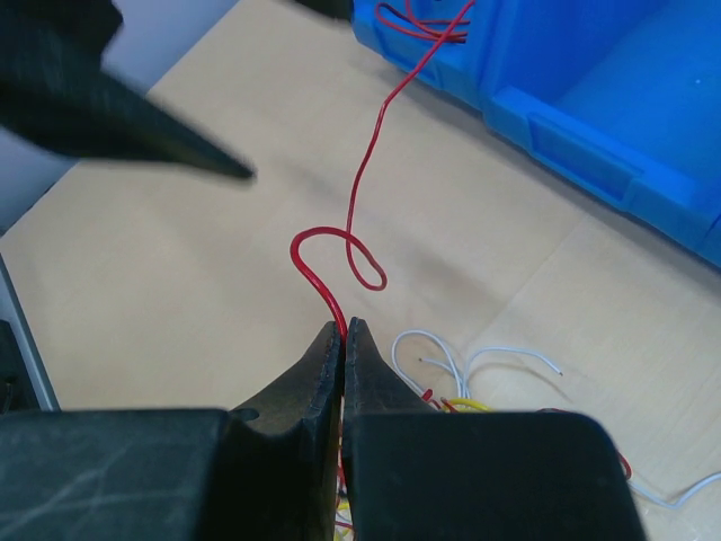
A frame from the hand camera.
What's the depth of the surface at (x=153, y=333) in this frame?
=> Its depth is about 36.9 centimetres.
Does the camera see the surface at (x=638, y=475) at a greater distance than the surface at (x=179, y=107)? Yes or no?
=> No.
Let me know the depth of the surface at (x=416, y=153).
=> Somewhere near 34.7 centimetres.
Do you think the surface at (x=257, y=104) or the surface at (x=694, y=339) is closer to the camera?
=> That's the surface at (x=694, y=339).
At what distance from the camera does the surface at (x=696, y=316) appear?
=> Its depth is about 23.2 centimetres.
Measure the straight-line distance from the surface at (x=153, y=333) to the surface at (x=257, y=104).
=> Around 24.3 centimetres.
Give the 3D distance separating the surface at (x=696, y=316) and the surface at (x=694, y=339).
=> Estimated: 1.3 centimetres.
